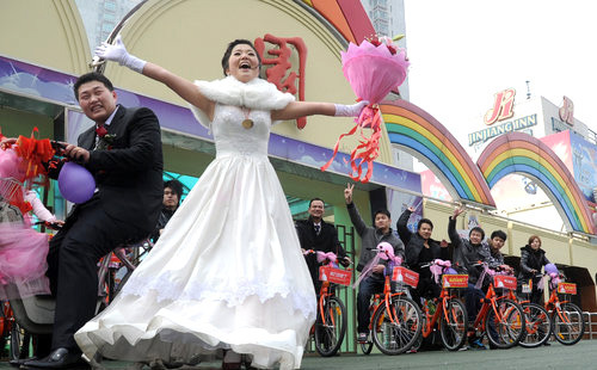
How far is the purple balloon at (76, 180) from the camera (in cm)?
340.4
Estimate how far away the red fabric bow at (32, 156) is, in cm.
352.0
